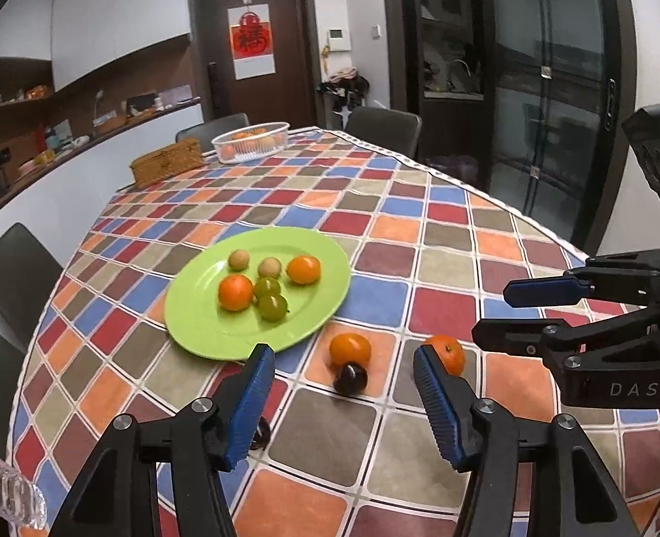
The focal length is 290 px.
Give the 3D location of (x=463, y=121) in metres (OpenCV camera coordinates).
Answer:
(1.122, -1.267, 2.052)

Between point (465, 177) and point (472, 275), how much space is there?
217.6cm

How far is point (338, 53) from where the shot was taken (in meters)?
1.900

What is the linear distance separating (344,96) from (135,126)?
1486 mm

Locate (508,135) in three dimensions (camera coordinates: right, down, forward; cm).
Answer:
(86.8, -66.3, 112.1)

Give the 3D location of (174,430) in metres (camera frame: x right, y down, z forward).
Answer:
(-0.044, 0.044, 0.063)

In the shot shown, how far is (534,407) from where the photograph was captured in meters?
0.174

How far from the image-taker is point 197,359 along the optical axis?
25.5 cm

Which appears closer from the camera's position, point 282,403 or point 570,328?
point 570,328

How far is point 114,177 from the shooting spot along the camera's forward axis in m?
1.480

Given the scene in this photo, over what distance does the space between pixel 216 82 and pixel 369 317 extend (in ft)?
7.795

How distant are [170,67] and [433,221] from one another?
2159 millimetres

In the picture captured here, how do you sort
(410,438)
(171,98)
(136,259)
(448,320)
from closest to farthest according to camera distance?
1. (410,438)
2. (448,320)
3. (136,259)
4. (171,98)

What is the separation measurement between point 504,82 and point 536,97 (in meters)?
0.187

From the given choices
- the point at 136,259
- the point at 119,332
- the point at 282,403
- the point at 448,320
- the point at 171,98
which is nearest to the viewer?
the point at 282,403

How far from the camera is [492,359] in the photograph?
0.220 metres

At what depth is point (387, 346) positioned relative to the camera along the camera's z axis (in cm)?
24.9

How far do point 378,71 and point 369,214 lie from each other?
6.127ft

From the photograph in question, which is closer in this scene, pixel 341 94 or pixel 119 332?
pixel 119 332

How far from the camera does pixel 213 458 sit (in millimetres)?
62

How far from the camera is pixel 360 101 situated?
1.964 metres

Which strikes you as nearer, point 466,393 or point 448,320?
point 466,393

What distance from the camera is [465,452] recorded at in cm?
6.0
